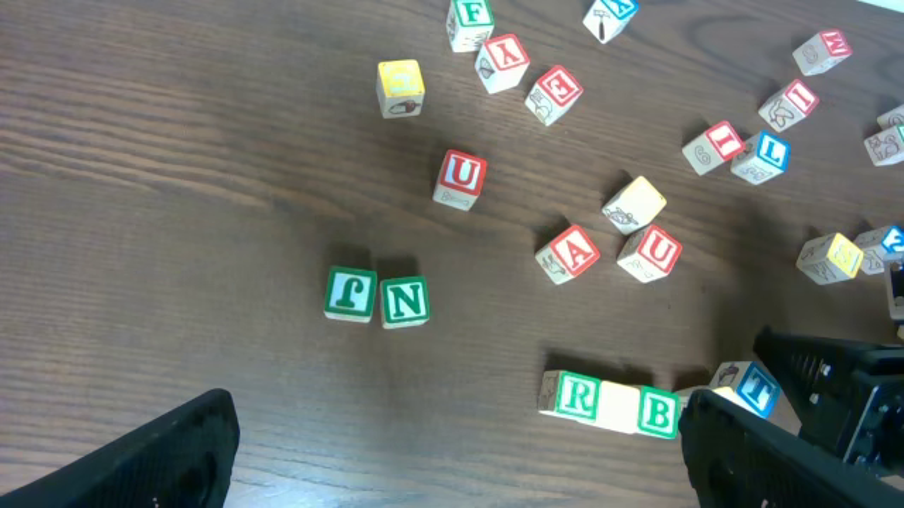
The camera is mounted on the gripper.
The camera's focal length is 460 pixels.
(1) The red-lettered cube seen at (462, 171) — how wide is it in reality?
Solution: 30 mm
